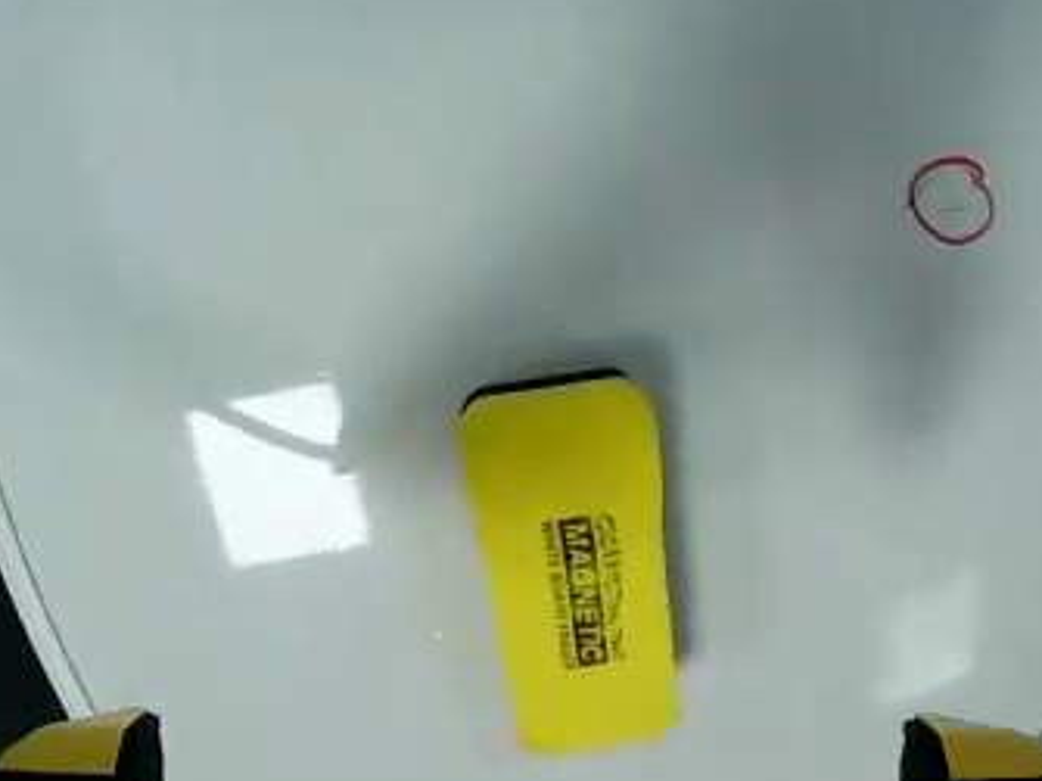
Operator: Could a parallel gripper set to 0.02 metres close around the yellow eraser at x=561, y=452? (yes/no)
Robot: no
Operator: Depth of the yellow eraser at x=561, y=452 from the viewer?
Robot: about 16.4 centimetres
